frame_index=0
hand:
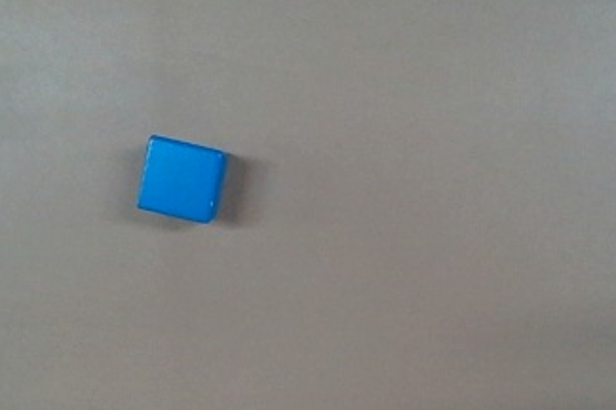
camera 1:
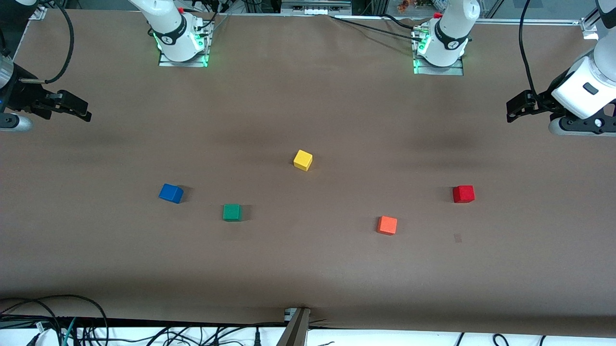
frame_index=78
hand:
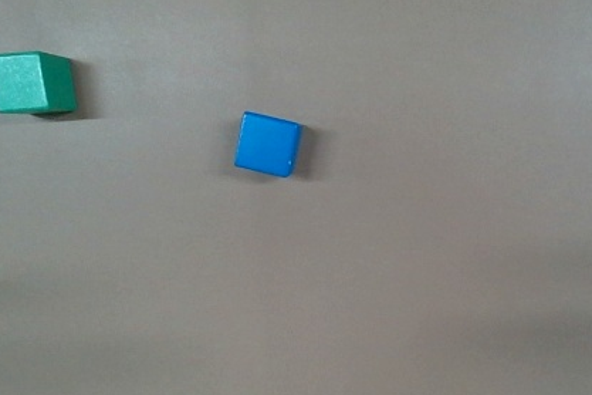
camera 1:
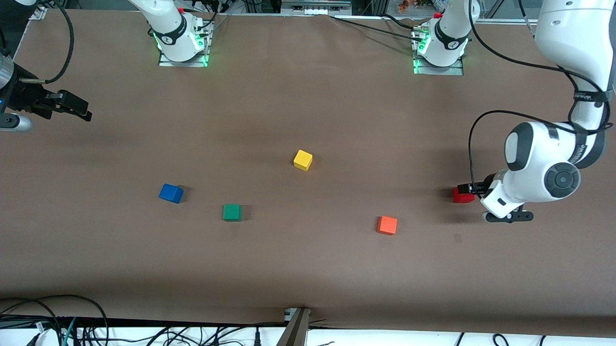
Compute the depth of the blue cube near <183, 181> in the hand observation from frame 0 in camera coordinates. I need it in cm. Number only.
49.3
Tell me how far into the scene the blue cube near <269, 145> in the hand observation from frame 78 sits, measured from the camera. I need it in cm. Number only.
49.1
